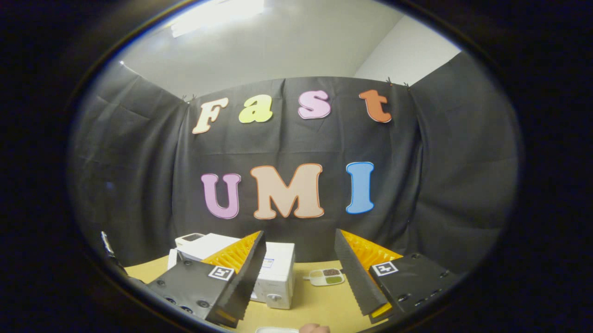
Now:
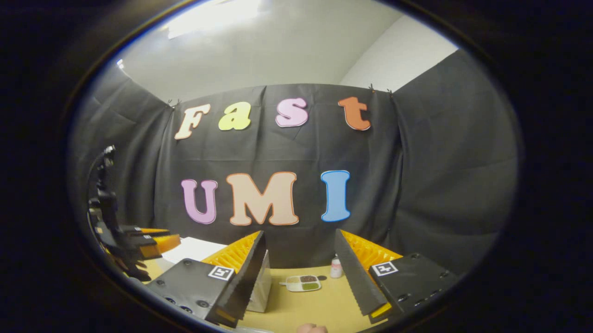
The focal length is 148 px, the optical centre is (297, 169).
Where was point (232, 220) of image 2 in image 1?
[256, 214]
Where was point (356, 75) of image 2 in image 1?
[370, 68]
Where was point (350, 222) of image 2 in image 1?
[373, 214]
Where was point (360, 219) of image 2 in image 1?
[382, 211]
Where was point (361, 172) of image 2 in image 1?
[384, 164]
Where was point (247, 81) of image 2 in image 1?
[260, 76]
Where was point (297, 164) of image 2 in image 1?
[322, 156]
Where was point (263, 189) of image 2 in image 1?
[289, 182]
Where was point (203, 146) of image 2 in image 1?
[223, 140]
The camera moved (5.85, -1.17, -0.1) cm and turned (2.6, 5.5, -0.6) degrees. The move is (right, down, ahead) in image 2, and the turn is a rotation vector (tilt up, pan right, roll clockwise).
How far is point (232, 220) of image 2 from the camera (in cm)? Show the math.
In image 1: (256, 214)
Lens distortion: too large to triangulate
Estimated depth ≈ 70.0 cm
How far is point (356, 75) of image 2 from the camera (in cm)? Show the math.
In image 1: (370, 68)
Lens distortion: too large to triangulate
Estimated depth ≈ 152.2 cm
